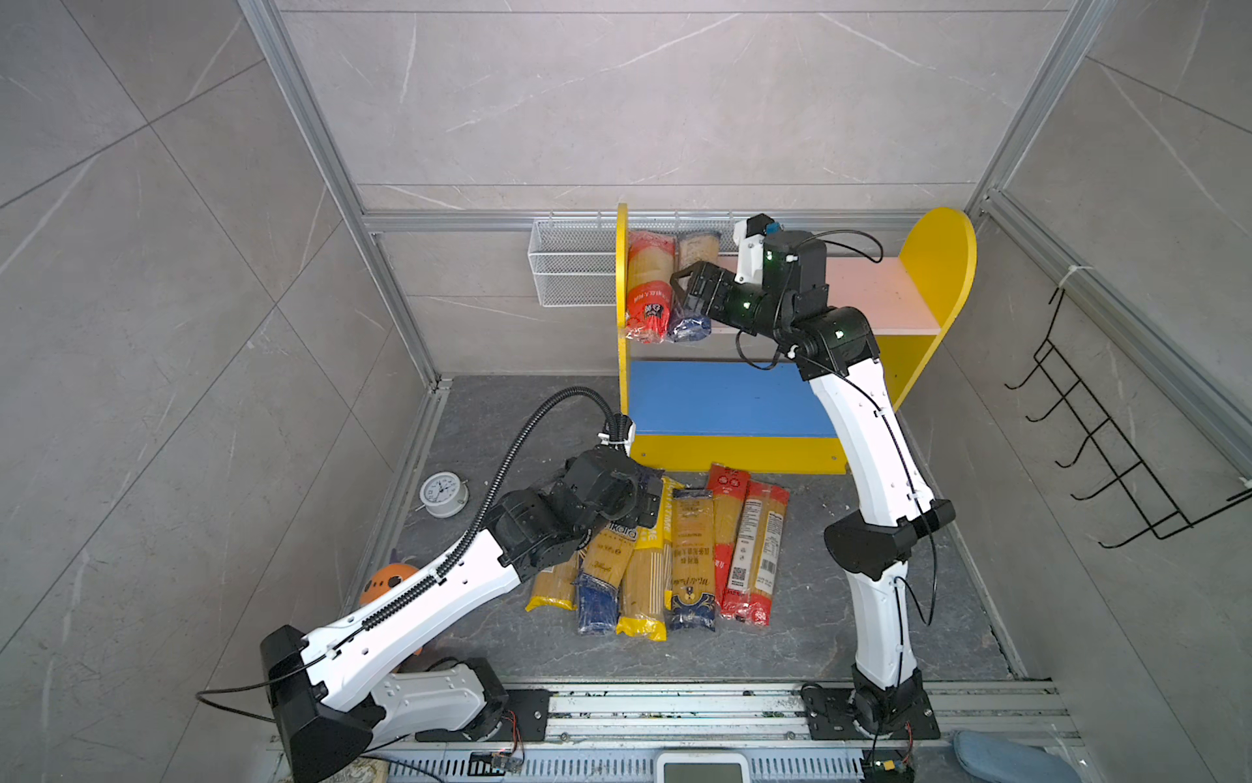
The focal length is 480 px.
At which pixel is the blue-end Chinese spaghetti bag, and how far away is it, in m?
(694, 524), 0.919 m
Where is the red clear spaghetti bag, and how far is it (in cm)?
(651, 256), 80.2 cm
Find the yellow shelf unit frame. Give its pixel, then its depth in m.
(953, 250), 0.674 m
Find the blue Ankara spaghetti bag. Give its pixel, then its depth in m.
(610, 548), 0.847 m
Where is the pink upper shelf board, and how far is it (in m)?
(885, 288), 0.799 m
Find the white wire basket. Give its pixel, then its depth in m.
(559, 250), 0.999 m
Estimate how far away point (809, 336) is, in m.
0.52
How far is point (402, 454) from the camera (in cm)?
114.4
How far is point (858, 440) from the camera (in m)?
0.52
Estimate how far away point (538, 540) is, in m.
0.47
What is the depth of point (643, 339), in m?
0.69
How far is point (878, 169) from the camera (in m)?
0.88
